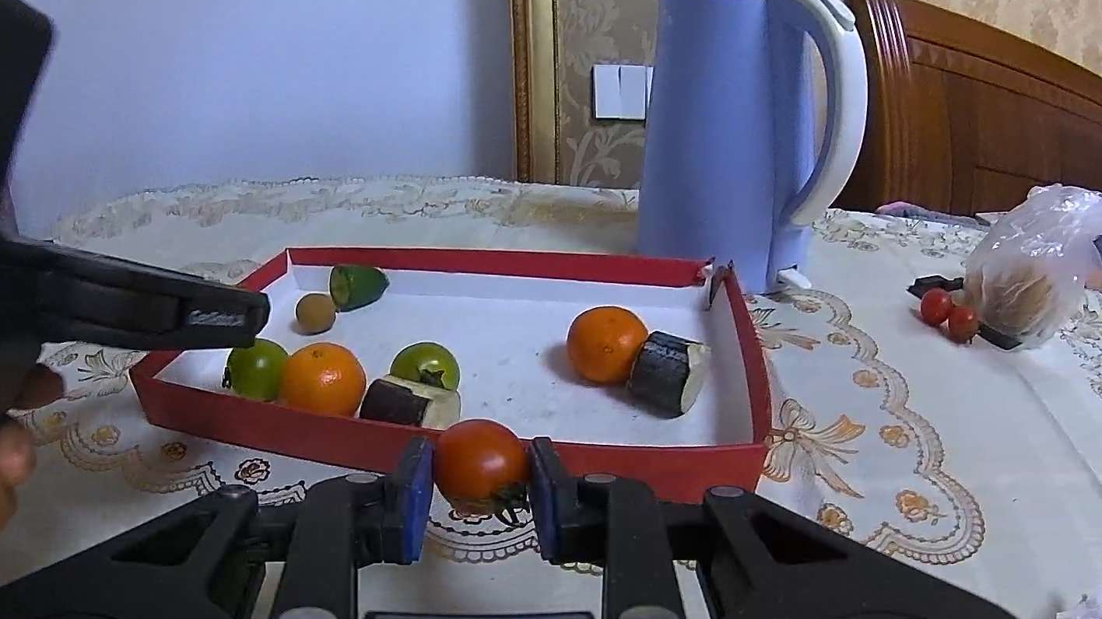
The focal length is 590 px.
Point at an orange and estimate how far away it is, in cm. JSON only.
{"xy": [604, 336], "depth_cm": 27.5}
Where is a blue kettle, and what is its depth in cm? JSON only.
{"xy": [734, 178], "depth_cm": 34.9}
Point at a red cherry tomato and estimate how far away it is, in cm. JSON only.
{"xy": [937, 304], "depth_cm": 31.2}
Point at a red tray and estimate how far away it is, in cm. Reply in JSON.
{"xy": [500, 308], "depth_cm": 36.4}
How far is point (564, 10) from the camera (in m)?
0.753
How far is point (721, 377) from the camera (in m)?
0.276
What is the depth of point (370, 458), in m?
0.228
